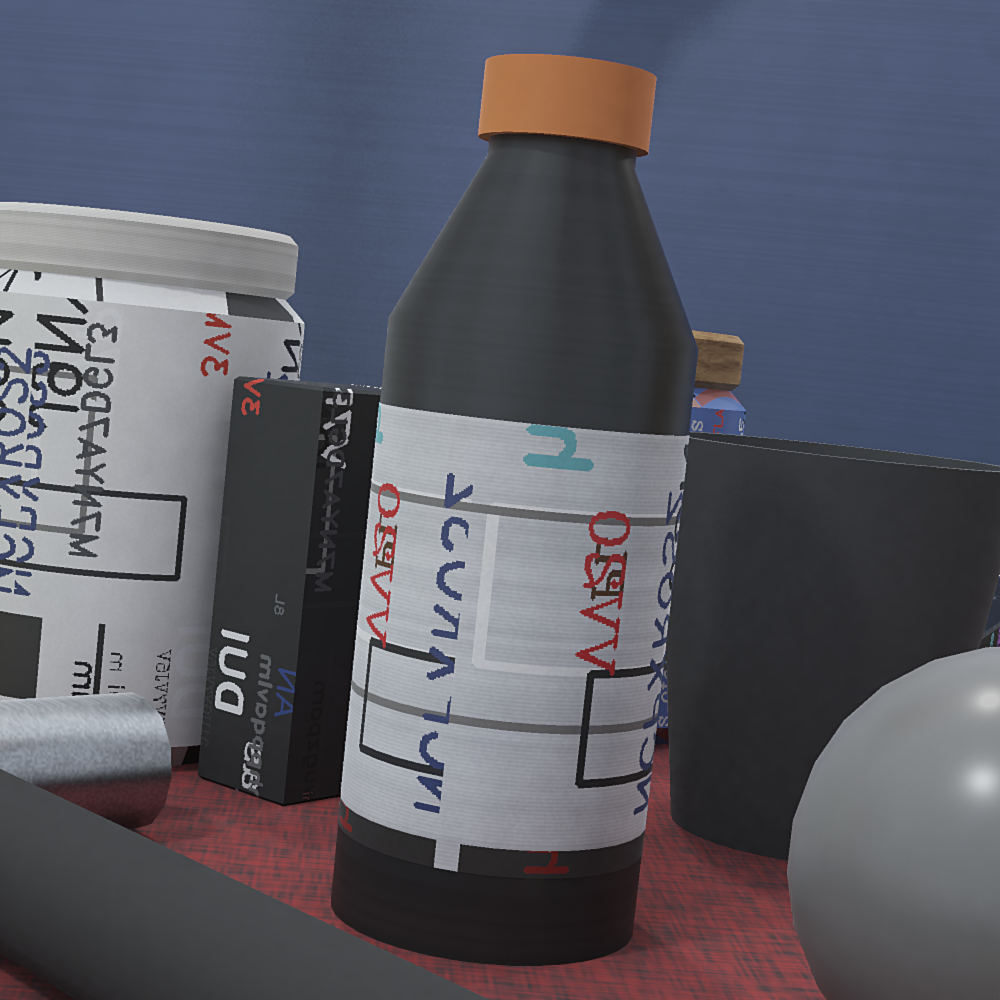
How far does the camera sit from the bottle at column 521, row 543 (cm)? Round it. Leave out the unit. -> 30
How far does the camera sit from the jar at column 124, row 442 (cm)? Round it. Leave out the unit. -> 40
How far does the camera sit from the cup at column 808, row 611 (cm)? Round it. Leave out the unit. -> 38
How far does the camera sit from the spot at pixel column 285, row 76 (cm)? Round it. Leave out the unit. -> 103
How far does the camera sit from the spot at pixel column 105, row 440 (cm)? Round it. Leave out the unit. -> 40
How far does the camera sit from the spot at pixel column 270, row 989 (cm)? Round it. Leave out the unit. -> 23
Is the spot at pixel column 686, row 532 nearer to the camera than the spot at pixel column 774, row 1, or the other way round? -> spot at pixel column 686, row 532
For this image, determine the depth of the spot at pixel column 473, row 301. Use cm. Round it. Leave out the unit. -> 30
